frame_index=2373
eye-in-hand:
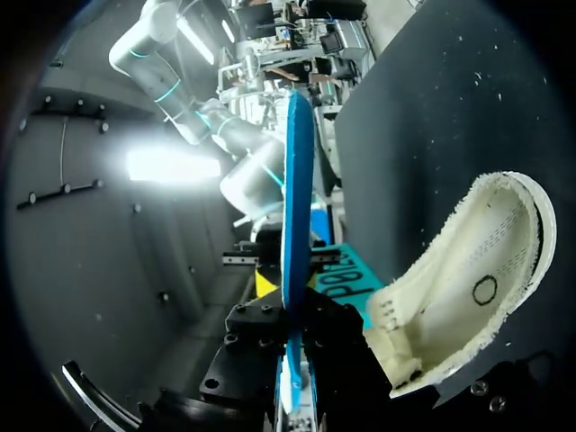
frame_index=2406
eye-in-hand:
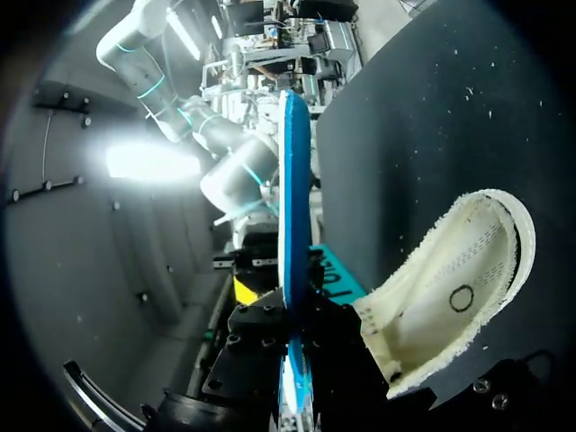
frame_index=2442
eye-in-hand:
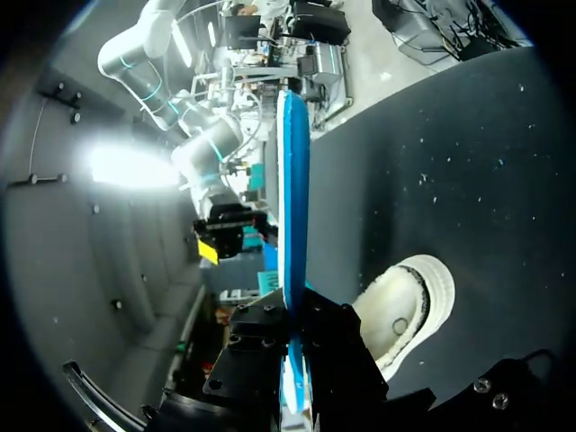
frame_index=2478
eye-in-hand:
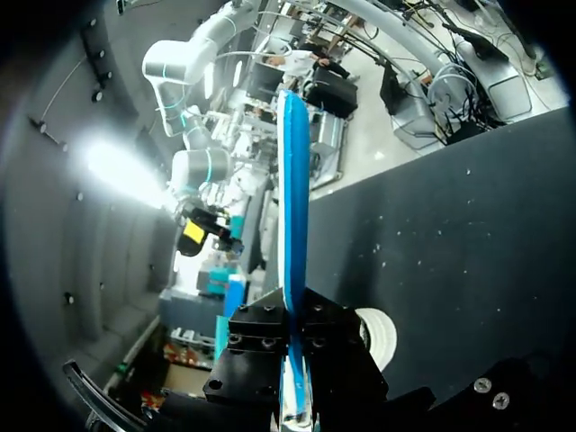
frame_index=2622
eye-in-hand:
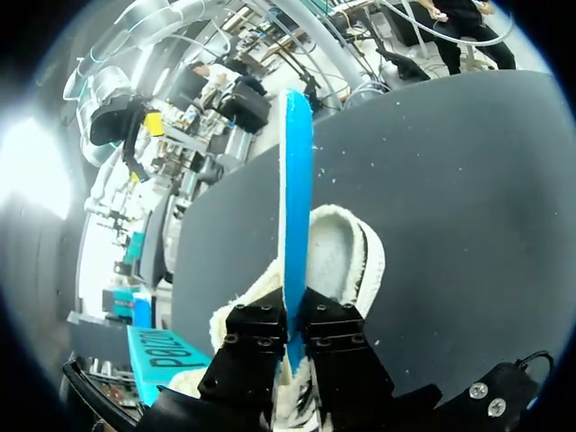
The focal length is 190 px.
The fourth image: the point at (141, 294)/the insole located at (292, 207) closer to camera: the insole located at (292, 207)
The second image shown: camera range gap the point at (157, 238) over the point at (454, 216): 2.6 m
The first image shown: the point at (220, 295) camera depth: 3.8 m
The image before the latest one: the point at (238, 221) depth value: 2.8 m
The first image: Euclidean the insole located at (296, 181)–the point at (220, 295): 4.3 m
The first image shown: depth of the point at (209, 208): 3.9 m
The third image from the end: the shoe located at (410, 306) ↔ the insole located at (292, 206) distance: 0.2 m
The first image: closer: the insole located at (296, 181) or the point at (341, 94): the insole located at (296, 181)
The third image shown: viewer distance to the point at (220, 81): 1.3 m
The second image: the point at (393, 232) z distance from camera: 0.2 m
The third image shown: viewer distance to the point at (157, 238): 3.2 m
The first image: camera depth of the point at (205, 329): 2.8 m
